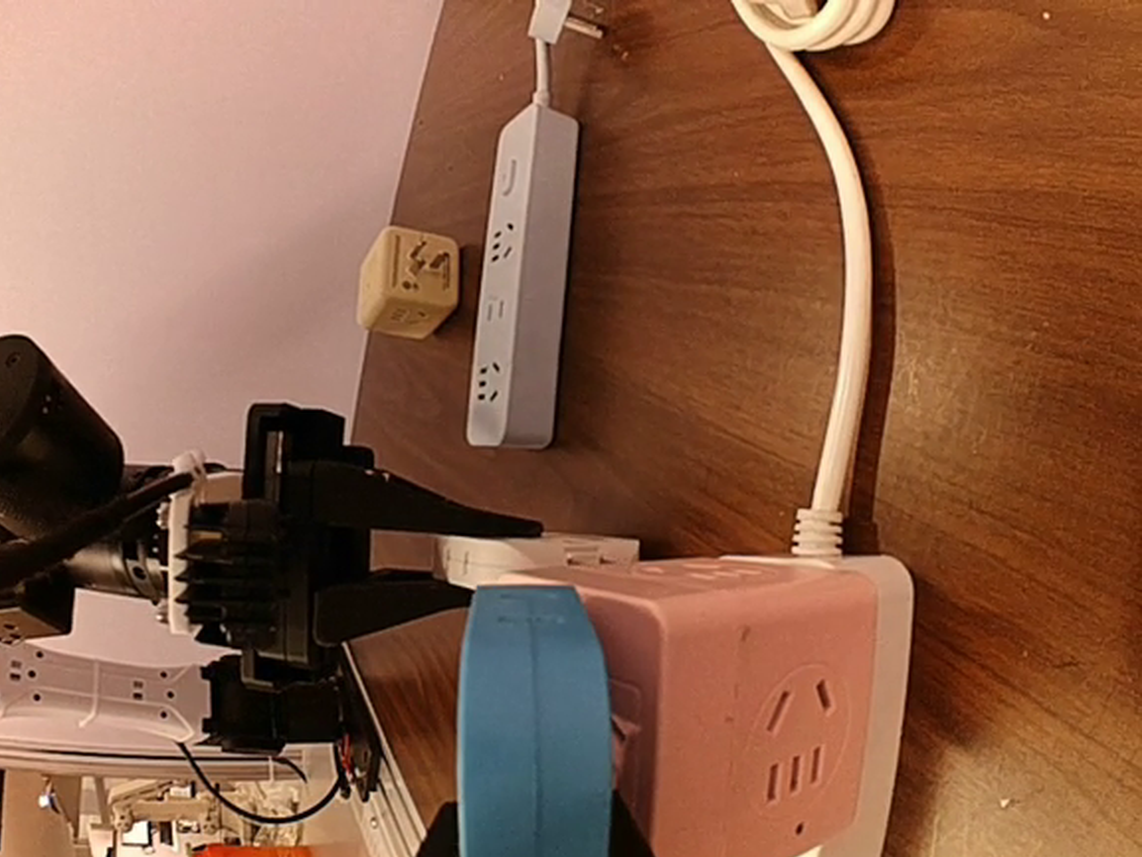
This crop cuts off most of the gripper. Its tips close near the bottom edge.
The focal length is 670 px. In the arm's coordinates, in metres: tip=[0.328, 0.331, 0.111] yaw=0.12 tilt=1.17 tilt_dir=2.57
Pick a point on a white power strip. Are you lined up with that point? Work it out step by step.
White power strip: at (533, 196)
Where the gripper would land if lowered vertically: (732, 783)
Offset right in the image ≈ -0.140 m
Offset up in the image ≈ 0.222 m
Image right, in the arm's axes = (cos(yaw), sin(yaw)) = (cos(0.12), sin(0.12)) = (0.993, 0.120)
Image up, in the arm's axes = (-sin(yaw), cos(yaw)) = (-0.120, 0.993)
Move = offset right * image right + offset up * image up = -0.140 * (0.993, 0.120) + 0.222 * (-0.120, 0.993) = (-0.166, 0.204) m
New position = tip + move = (0.328, 0.331) + (-0.166, 0.204) = (0.162, 0.535) m
Length of the move = sqrt((-0.166)^2 + 0.204^2) = 0.263 m
Lined up (within 0.02 m)? 0.263 >= 0.02, so no
